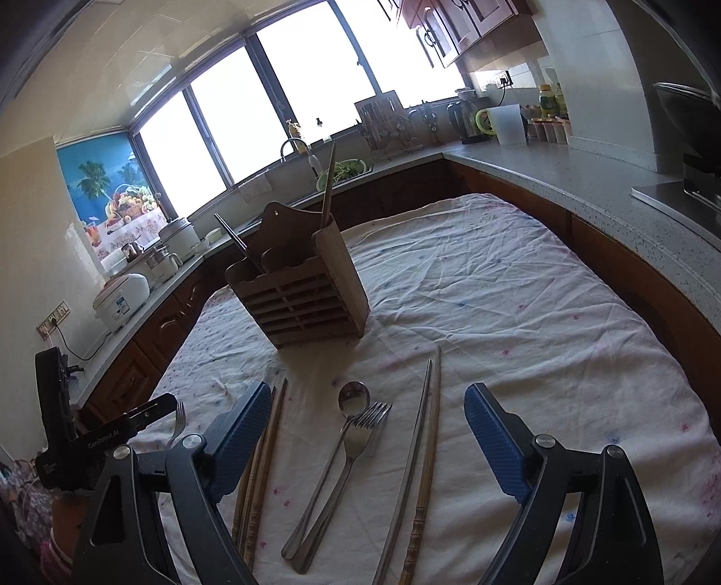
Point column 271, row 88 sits 1.45 m from the camera.
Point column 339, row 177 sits 1.41 m from the camera.
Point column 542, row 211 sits 0.45 m from the camera.
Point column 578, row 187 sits 0.34 m from the camera.
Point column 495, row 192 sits 0.68 m from the camera.
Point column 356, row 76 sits 1.42 m from the camera.
